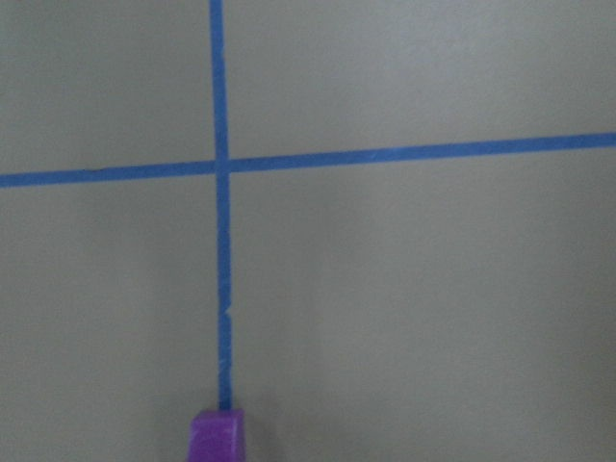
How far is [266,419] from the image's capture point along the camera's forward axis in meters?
0.304

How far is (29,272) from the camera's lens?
1.072ft

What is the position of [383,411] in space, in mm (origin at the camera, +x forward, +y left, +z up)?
(299, -50, -122)

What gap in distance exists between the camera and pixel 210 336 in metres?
0.313

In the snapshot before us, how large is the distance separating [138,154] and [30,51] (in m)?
0.123

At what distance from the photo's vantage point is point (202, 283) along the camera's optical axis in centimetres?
31.7

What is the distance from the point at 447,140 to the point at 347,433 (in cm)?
21.3

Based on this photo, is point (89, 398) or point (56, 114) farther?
point (56, 114)

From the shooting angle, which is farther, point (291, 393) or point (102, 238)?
point (102, 238)

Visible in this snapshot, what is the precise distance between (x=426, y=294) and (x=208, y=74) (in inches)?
8.82

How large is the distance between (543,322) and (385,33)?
230 mm

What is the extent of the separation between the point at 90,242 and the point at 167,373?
0.365 ft

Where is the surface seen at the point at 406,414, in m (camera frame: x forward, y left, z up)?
(0.298, -0.065, -0.124)

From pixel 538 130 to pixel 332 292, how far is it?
0.598ft

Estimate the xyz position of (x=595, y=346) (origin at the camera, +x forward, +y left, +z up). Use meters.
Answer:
(0.294, -0.190, -0.078)

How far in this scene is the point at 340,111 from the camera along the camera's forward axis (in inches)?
12.64

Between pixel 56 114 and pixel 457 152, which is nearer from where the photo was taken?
pixel 457 152

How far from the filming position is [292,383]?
0.305 m

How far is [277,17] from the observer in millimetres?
331

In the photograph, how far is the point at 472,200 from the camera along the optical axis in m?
0.308

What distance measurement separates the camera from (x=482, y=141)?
312mm
